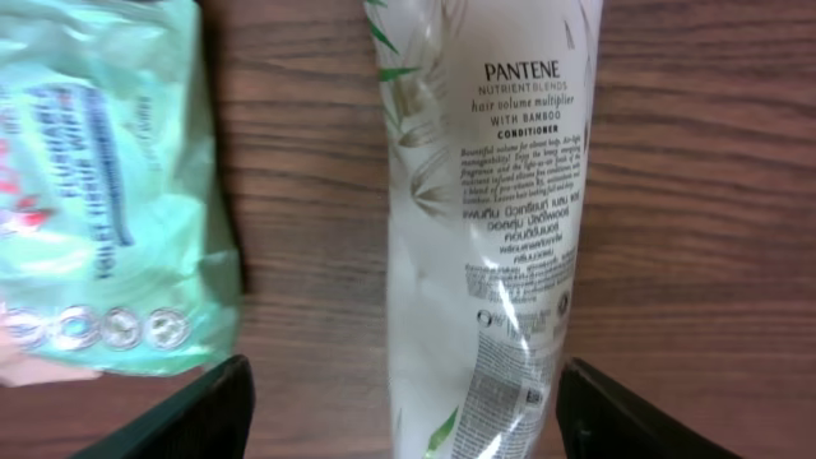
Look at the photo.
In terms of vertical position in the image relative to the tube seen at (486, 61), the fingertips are further down.
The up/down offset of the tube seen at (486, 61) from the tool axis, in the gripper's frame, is 2.6 inches up.
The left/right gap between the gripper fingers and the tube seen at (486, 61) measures 0.7 inches right.
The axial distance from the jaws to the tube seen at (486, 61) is 1.2 inches.
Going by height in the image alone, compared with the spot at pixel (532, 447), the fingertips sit higher.
